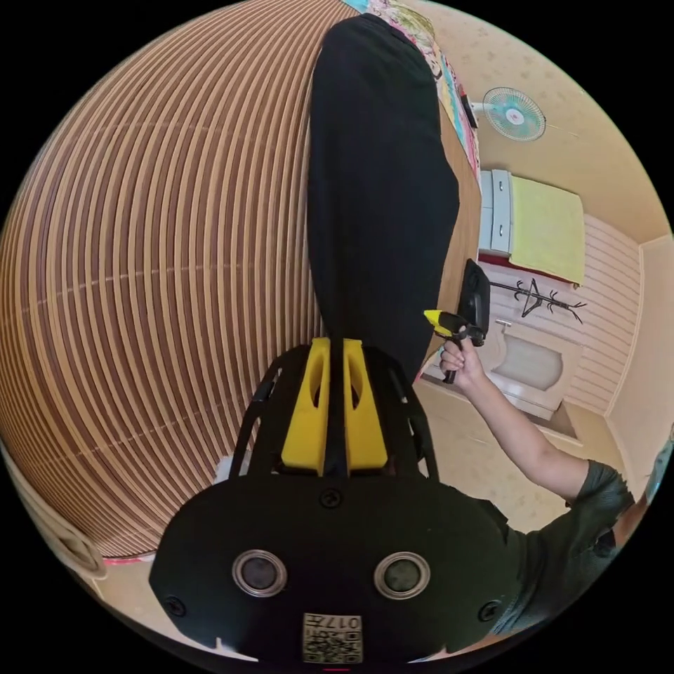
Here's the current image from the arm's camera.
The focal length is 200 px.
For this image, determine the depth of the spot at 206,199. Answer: 8.1 centimeters
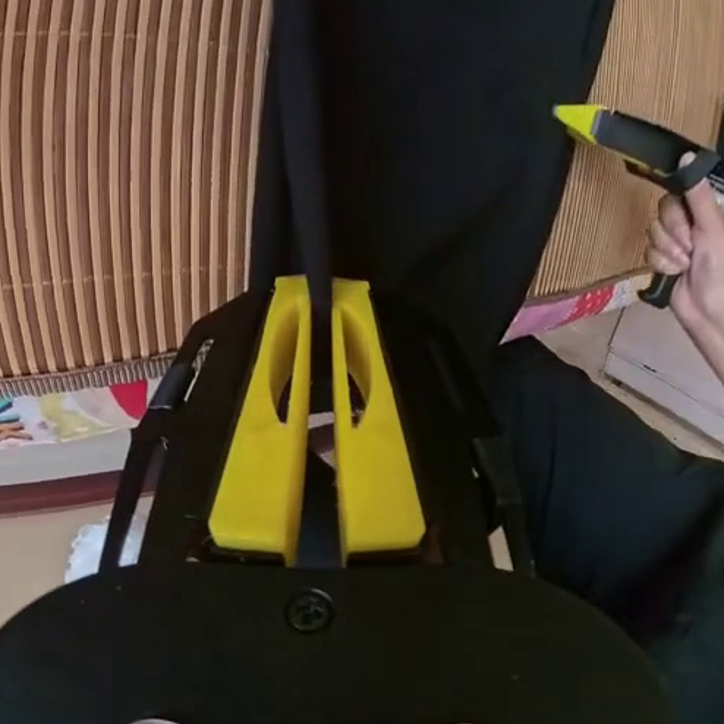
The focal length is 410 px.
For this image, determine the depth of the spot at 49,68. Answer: 11.3 centimeters
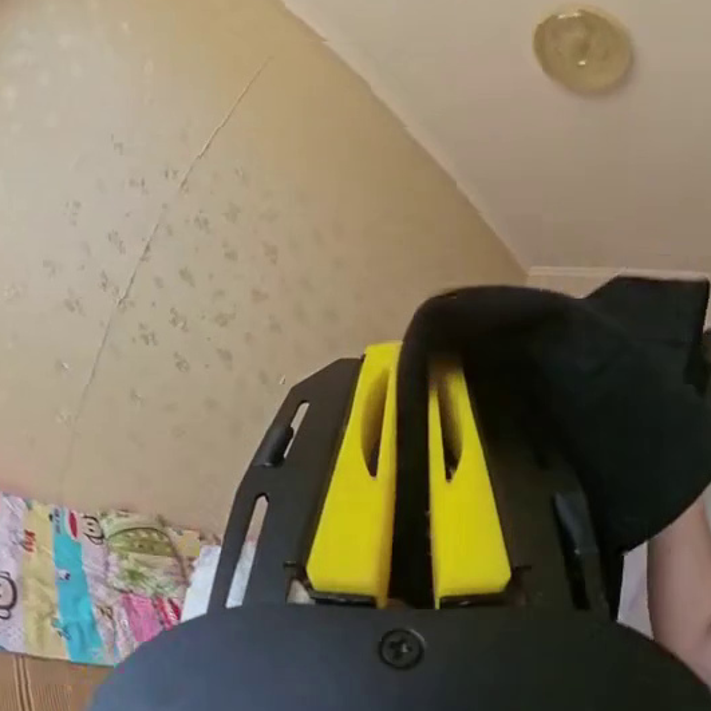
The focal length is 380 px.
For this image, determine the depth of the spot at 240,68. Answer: 139.0 centimeters
